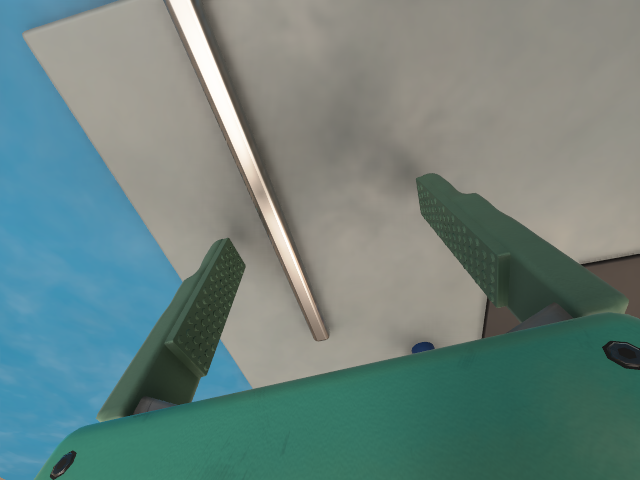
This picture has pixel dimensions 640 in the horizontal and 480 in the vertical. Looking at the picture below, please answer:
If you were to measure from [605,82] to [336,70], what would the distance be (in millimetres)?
134

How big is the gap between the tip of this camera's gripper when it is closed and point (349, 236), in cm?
3.3

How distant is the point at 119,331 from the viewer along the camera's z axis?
224 millimetres

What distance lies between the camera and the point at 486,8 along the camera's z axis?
0.115 metres

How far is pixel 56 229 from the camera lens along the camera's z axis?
17.3 centimetres

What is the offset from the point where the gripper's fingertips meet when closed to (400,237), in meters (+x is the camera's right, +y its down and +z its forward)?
(0.052, 0.006, 0.029)

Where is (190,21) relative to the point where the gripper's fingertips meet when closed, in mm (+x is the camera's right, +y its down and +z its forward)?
(-55, -81, -39)

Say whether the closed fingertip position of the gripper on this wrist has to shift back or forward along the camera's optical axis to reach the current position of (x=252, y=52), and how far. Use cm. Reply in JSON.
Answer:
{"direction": "back", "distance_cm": 2.5}

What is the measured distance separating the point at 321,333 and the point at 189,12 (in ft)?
0.661

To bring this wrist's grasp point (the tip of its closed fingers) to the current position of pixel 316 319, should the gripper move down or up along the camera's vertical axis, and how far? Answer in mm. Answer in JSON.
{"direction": "down", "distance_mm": 68}

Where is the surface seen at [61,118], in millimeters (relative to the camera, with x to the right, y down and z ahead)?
(-137, -64, 139)

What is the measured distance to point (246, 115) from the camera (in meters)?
0.135

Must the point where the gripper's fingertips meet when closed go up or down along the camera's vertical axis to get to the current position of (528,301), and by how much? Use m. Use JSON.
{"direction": "down", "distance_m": 0.024}

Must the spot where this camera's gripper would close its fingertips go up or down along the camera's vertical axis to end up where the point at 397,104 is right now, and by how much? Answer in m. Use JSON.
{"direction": "up", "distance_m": 0.061}

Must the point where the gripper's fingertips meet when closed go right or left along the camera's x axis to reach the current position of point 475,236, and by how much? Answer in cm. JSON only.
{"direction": "right", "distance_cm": 4.8}

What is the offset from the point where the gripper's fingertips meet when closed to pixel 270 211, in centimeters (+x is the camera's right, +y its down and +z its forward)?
(-3.0, -0.9, 0.6)

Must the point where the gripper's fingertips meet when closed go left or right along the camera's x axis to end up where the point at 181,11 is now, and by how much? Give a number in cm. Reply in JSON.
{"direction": "left", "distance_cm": 5.8}

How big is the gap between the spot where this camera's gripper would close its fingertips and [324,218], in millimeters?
21

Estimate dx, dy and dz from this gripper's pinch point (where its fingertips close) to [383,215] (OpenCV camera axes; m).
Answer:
(0.038, -0.008, 0.020)
